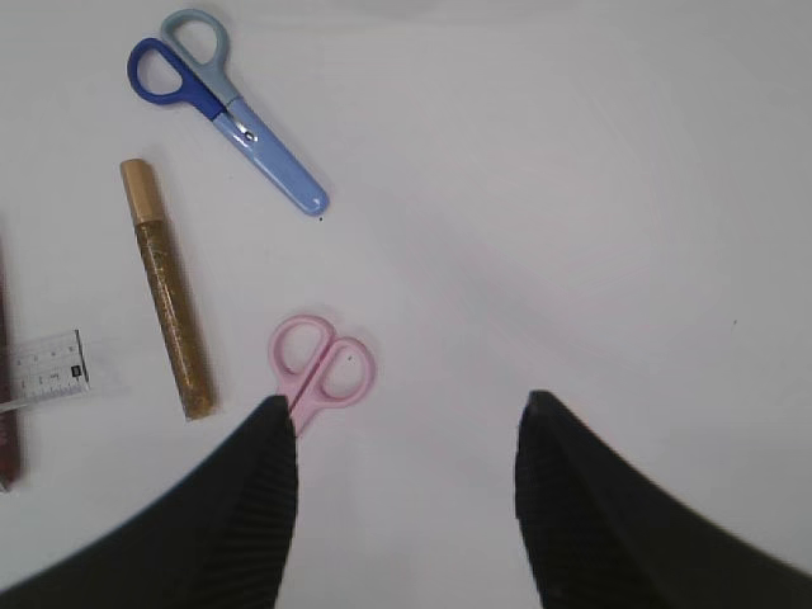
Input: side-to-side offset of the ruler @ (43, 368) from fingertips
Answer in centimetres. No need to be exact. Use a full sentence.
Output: The side-to-side move that centers the gripper on the ruler @ (43, 368) is 17 cm left.
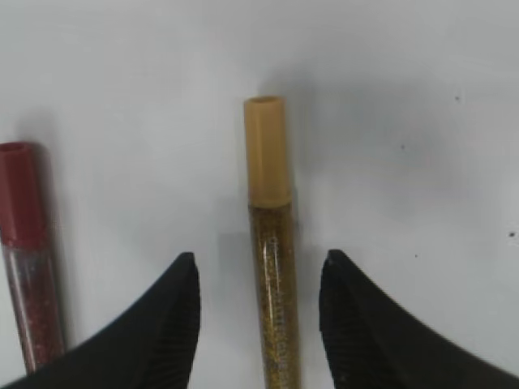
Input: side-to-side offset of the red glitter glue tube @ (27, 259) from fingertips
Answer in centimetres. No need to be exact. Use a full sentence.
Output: The side-to-side move that centers the gripper on the red glitter glue tube @ (27, 259) is 8 cm left.
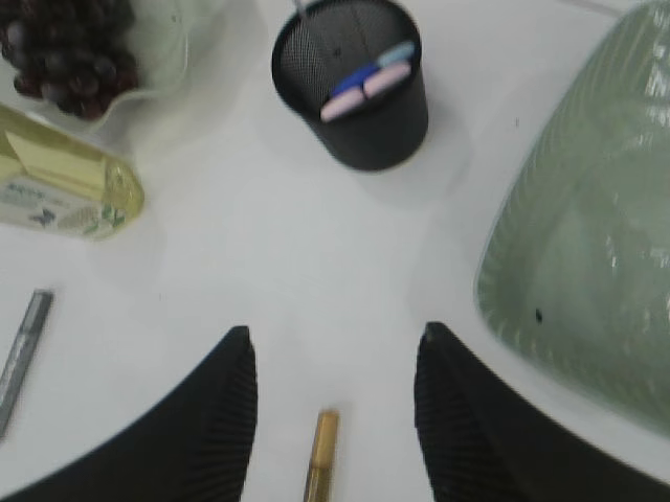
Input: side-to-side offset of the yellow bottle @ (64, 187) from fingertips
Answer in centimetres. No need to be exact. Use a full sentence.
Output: The side-to-side move that centers the gripper on the yellow bottle @ (64, 187) is 16 cm left.
